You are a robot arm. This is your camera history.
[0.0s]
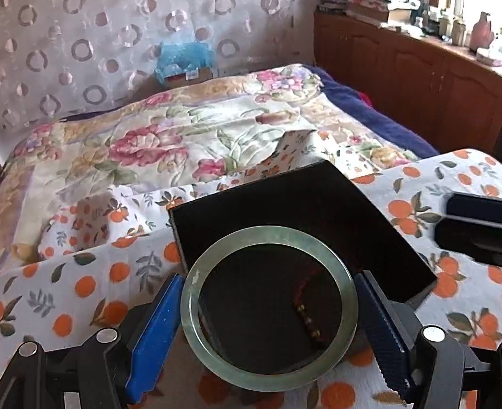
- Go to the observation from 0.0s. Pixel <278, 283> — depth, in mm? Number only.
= 202
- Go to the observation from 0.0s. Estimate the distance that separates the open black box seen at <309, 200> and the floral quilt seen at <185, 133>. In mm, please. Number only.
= 810
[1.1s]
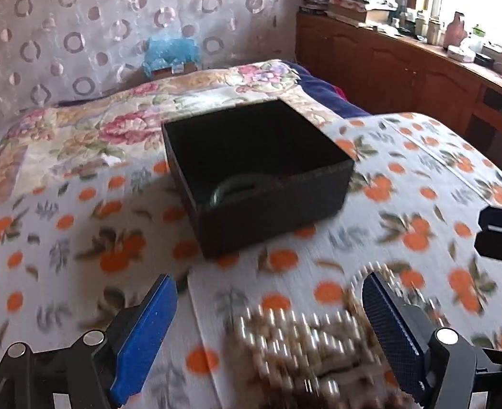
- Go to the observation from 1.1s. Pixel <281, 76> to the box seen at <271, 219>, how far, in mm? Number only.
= 1254
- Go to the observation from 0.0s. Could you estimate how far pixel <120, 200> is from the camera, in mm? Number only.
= 553
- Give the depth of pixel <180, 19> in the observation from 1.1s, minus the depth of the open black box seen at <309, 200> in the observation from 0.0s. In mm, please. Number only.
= 1438
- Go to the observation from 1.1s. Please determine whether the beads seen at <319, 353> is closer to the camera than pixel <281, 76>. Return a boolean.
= true
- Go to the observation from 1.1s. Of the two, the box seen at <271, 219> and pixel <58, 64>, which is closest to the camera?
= box seen at <271, 219>
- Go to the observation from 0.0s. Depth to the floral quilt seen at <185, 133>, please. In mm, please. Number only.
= 957
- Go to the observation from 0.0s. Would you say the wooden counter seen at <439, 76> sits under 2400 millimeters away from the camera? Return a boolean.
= true
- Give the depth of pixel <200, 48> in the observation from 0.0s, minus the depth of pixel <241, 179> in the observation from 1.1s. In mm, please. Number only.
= 1430
